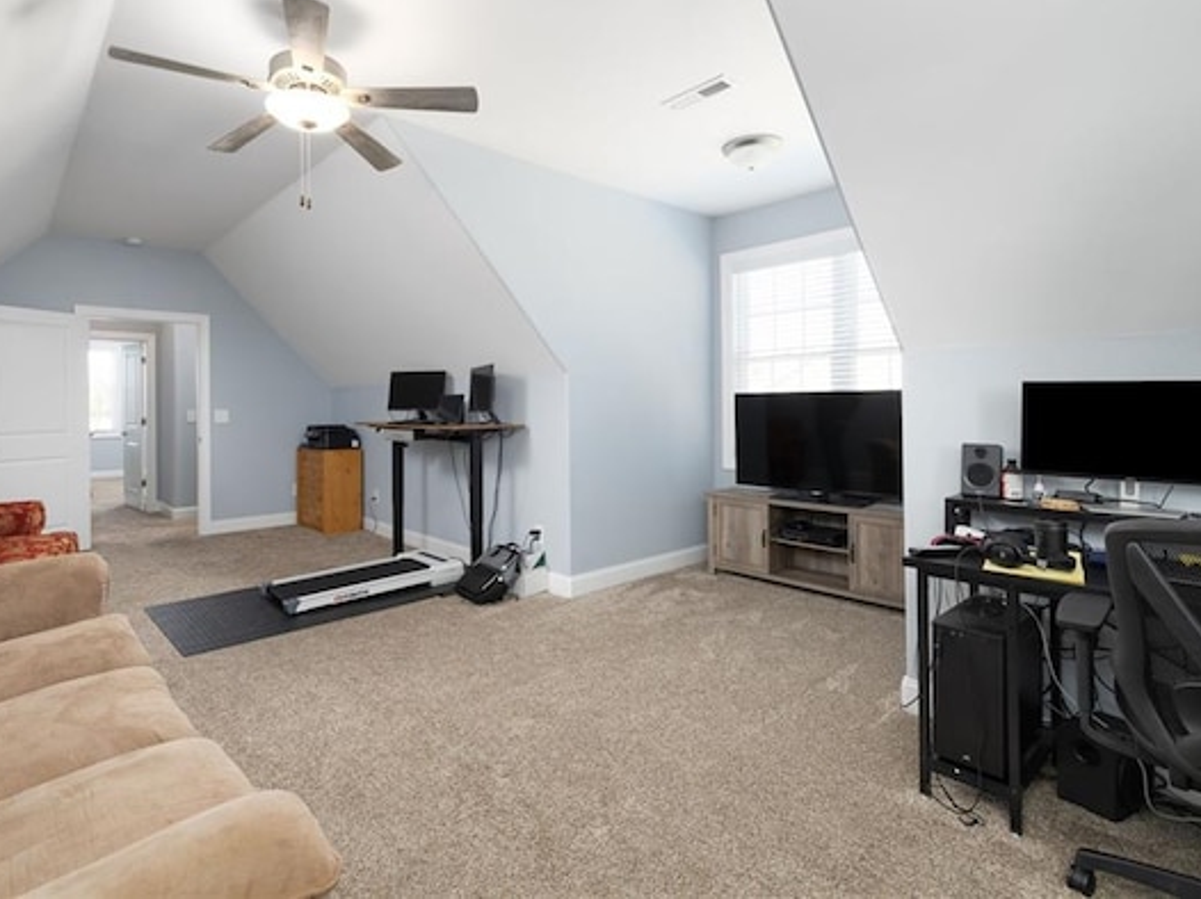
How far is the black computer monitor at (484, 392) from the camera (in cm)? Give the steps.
Opposite edges: (483, 364), (482, 419)
True size ≈ 39.0 cm
Apparent size = √((483 − 482)² + (419 − 364)²) = 55 px
Focal length ≈ 660 px
Distance from the camera = focal length × true size ÷ apparent size = 660 × 39.0 ÷ 55 = 468.0 cm
